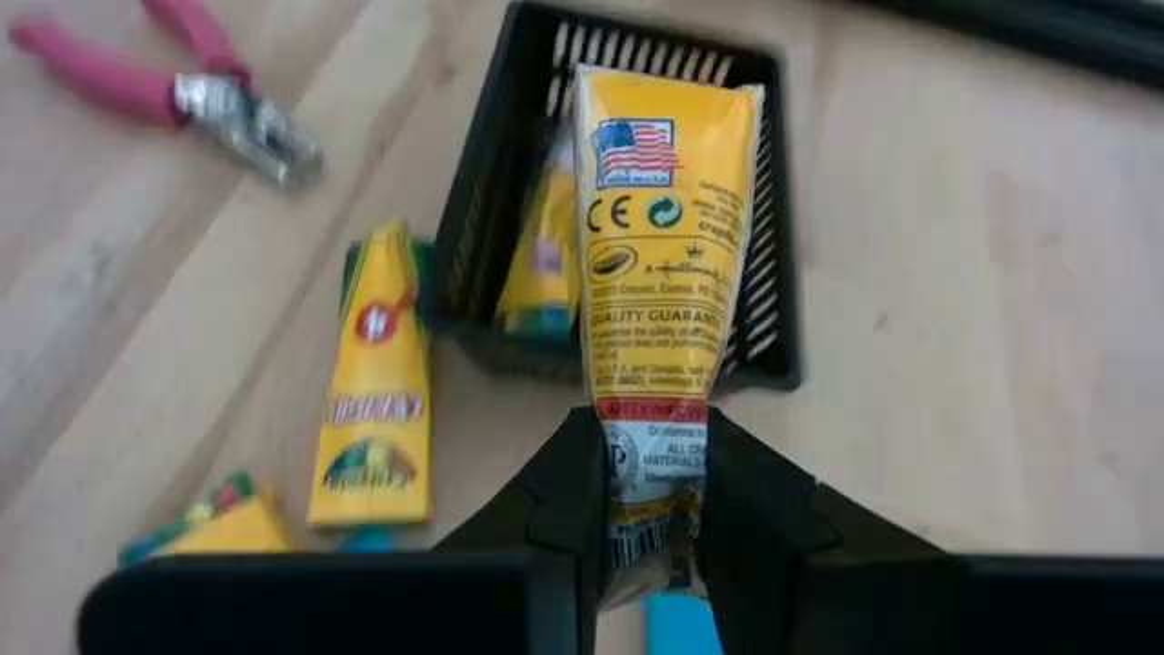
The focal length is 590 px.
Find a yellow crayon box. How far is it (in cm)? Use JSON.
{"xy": [370, 481], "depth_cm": 17.2}
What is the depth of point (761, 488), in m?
0.073
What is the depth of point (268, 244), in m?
0.221
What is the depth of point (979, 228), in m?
0.279
